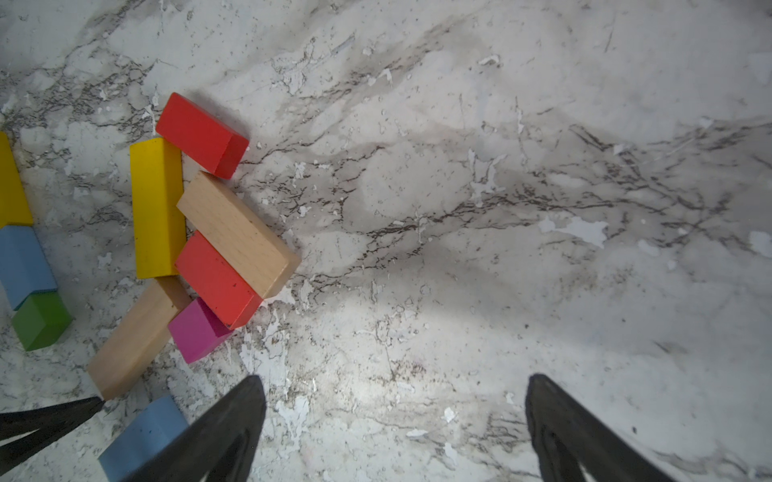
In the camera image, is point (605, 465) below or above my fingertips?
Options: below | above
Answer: below
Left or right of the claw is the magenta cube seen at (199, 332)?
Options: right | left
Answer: left
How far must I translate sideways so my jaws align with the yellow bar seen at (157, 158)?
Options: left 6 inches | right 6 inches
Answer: left 6 inches
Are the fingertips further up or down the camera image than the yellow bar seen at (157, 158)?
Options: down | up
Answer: down
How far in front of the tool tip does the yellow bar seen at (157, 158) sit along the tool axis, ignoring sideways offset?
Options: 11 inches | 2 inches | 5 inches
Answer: 5 inches
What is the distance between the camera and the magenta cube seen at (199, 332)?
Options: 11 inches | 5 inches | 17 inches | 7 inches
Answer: 7 inches
